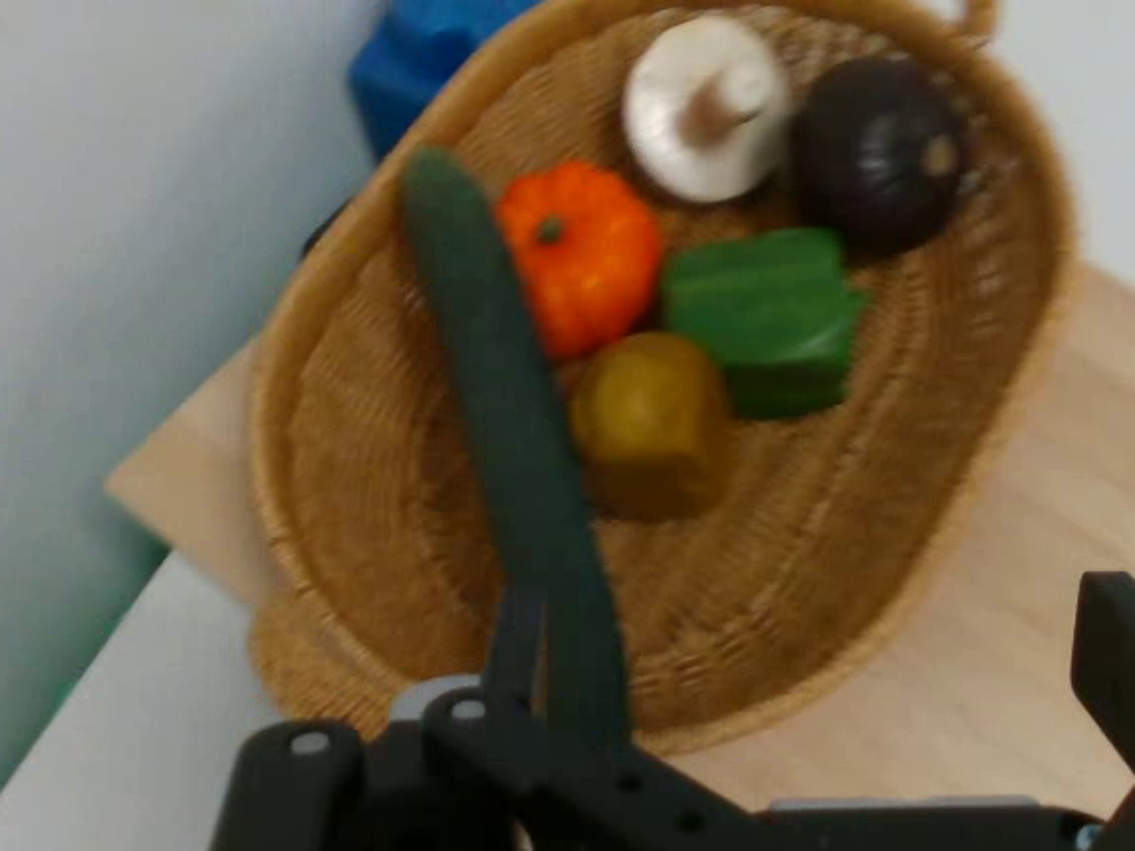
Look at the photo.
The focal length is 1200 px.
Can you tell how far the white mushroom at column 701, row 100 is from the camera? around 50.8 centimeters
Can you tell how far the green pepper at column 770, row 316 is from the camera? around 46.3 centimeters
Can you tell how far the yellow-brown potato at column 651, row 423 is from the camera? around 41.6 centimeters
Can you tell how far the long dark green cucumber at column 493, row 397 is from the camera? around 42.2 centimeters
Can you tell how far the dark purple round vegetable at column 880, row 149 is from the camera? around 48.1 centimeters
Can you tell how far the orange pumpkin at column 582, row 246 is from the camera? around 48.3 centimeters
